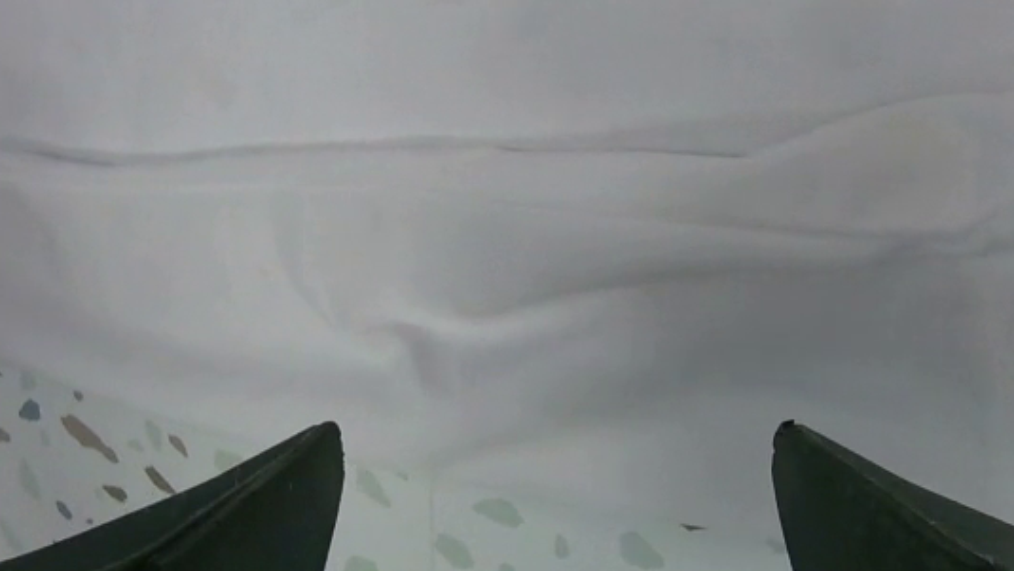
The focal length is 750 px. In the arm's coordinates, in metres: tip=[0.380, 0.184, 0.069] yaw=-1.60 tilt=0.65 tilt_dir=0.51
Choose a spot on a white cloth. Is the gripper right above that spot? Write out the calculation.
White cloth: pixel (778, 152)
Going straight down, the gripper lands at: (639, 353)
Error right in the picture ≈ 0.031 m
Error up in the picture ≈ 0.054 m
Picture right, in the arm's axes = (cos(yaw), sin(yaw)) = (cos(-1.60), sin(-1.60)) = (-0.029, -1.000)
Picture up, in the arm's axes = (-sin(yaw), cos(yaw)) = (1.000, -0.029)
Move = error right × picture right + error up × picture up = 0.031 × (-0.029, -1.000) + 0.054 × (1.000, -0.029) = (0.053, -0.033) m
New position = tip + move = (0.380, 0.184) + (0.053, -0.033) = (0.433, 0.151) m
Distance to move = √(0.053² + (-0.033)²) = 0.062 m
Lined up (within 0.02 m)? 0.062 ≥ 0.02, so no
